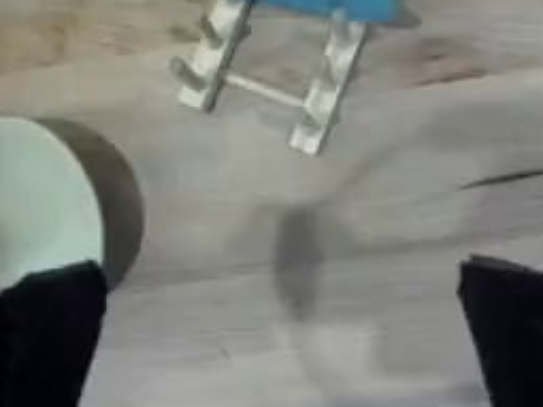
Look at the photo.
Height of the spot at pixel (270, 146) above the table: 0.00 m.
